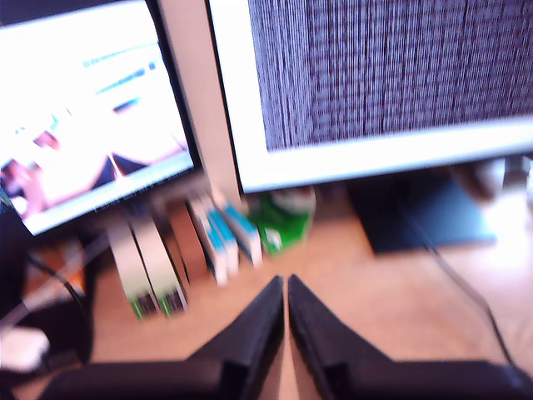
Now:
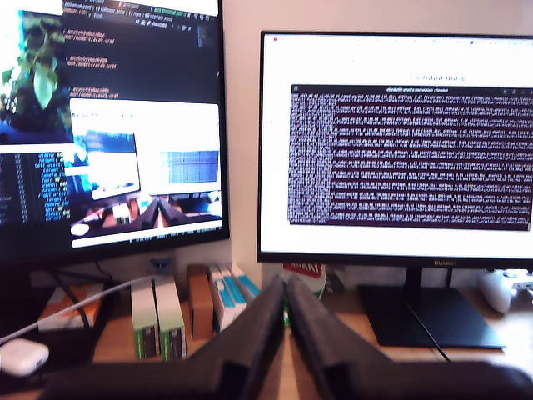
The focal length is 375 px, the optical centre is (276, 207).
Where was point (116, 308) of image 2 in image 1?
[100, 264]
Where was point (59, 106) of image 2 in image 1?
out of view
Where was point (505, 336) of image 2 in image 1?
[498, 220]
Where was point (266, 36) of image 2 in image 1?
out of view
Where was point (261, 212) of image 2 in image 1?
[234, 145]
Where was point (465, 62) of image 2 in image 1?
out of view
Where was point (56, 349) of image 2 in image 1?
[53, 329]
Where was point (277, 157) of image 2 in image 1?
[241, 78]
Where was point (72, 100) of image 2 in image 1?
out of view
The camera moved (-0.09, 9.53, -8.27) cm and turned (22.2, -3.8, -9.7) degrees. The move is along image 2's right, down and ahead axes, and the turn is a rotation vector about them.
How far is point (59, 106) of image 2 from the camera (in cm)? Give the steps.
Same point in image 1: out of view, so can't triangulate
Depth ≈ 45.9 cm
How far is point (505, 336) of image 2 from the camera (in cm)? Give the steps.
Same point in image 1: (498, 220)
Lens distortion: small
Without the rotation = (498, 220) rotated by (-22.2, 3.8, 9.7) degrees = (543, 428)
Parallax in y = 428 - 336 = 92 px
Pixels from centre = 428 - 207 = 221 px
Depth = (focal length · move down - pixels from centre · move ahead) / parallax = (375 · 9.53 - 221 · (-8.27)) / 92 = (3573.75 - (-1827.67)) / 92 = 5401.42 / 92 = 58.7 cm
